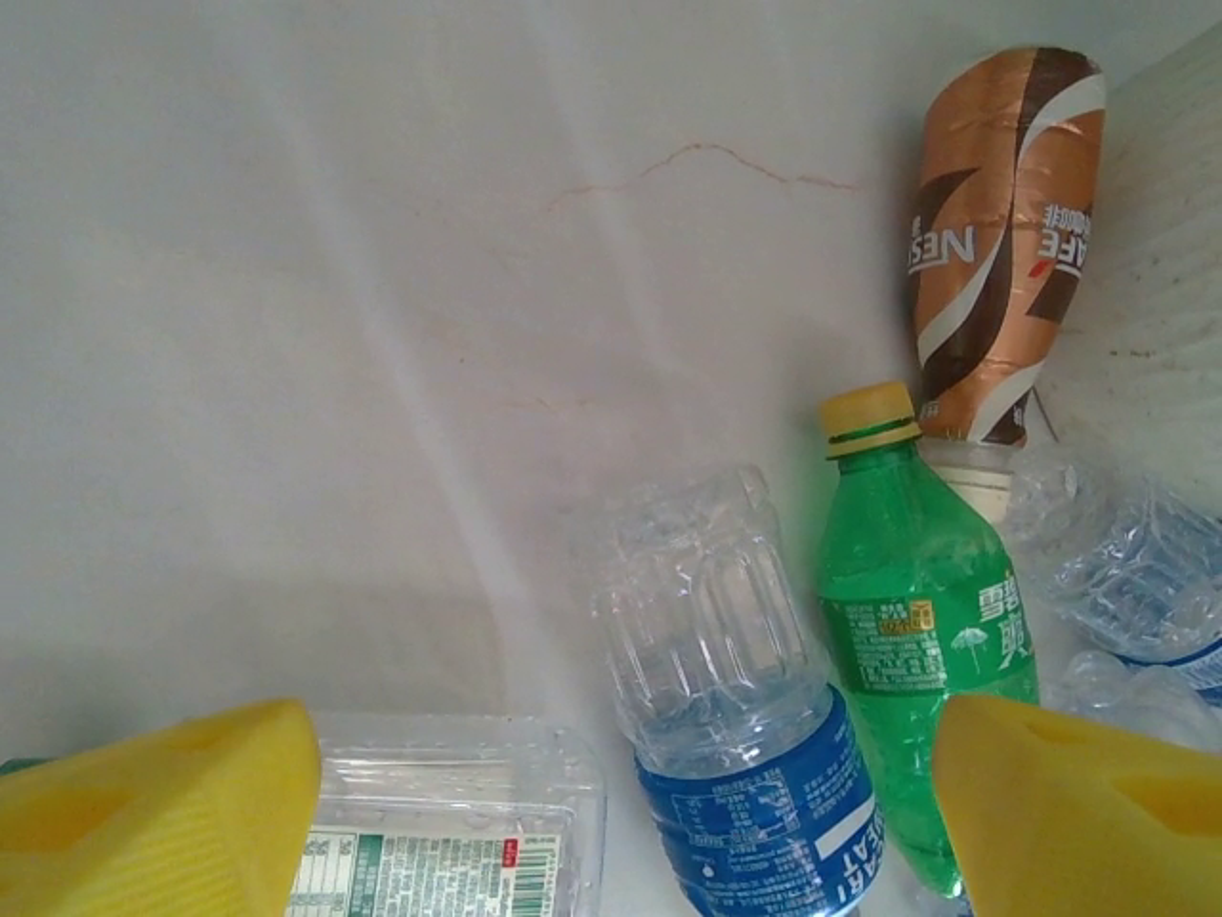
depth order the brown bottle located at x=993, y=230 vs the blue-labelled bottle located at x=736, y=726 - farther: the brown bottle
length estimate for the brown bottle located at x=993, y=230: 14 centimetres
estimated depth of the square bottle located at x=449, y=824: 16 centimetres
